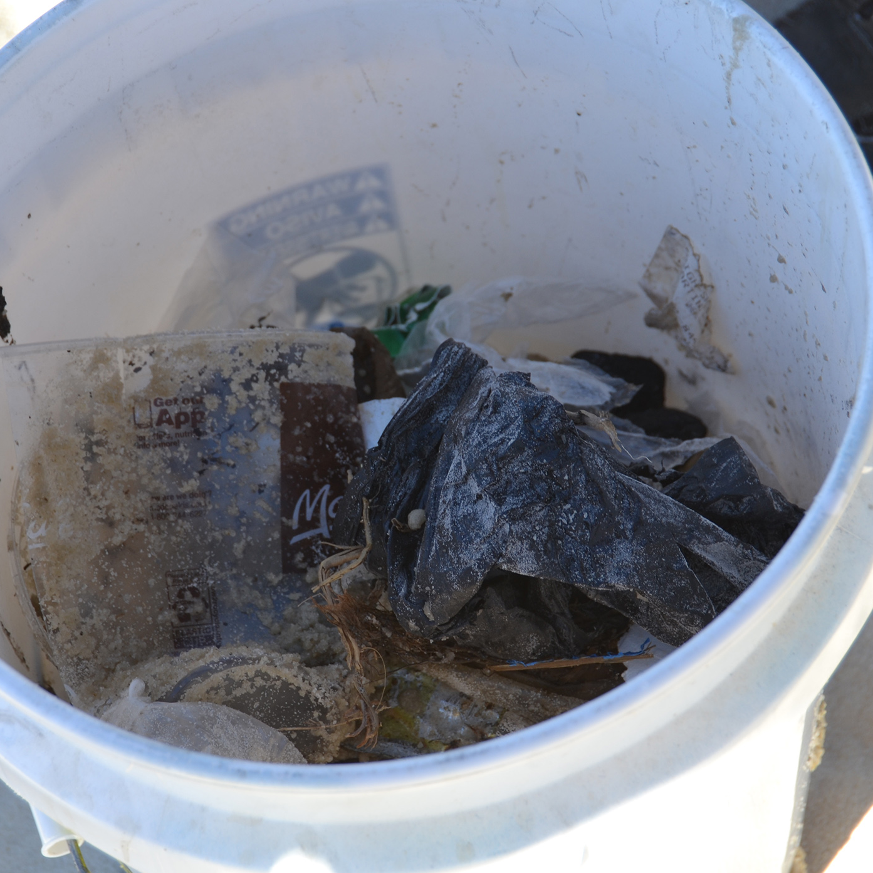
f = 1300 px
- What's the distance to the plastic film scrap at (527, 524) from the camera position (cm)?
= 38.4
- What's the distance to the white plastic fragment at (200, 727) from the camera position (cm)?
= 38.5
